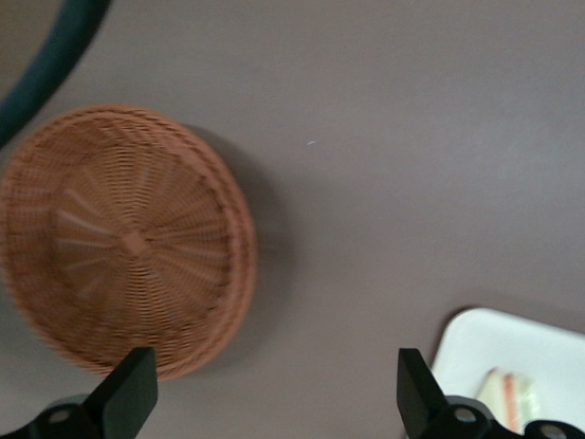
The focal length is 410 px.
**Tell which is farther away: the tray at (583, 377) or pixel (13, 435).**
tray at (583, 377)

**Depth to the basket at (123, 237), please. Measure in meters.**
0.472

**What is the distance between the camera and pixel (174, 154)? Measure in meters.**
0.446

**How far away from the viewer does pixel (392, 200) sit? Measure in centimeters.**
42.5

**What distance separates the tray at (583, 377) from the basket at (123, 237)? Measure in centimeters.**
52.1

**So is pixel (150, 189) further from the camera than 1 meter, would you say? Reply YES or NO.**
NO.

